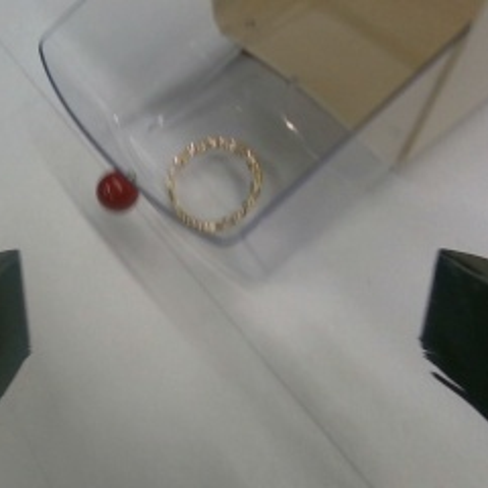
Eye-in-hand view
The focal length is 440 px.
Measured side to side, is the red knob larger than 3.9 cm? No
